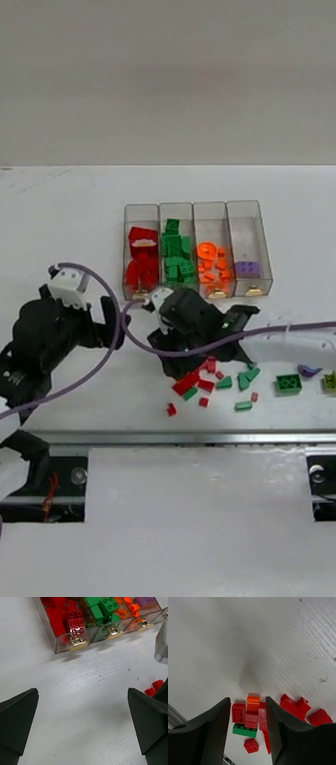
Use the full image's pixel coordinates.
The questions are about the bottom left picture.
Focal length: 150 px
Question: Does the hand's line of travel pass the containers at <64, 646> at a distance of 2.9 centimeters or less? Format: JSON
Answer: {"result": false}

